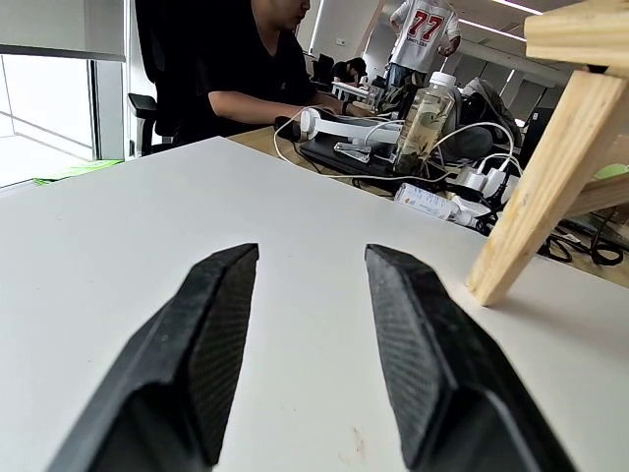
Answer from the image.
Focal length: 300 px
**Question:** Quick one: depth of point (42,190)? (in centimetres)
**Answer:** 28.0cm

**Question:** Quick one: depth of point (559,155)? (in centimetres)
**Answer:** 23.7cm

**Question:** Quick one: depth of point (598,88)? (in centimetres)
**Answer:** 20.8cm

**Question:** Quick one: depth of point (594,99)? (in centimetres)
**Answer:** 21.1cm

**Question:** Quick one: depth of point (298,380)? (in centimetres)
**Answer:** 18.1cm

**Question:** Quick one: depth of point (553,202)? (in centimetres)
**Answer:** 24.2cm

